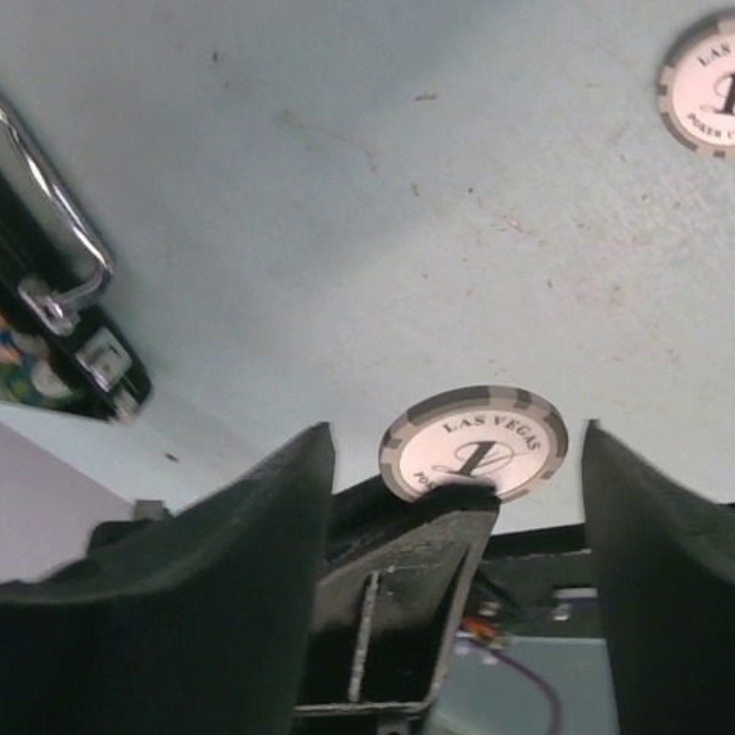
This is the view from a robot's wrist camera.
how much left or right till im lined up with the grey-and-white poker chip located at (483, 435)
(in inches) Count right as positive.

0.2

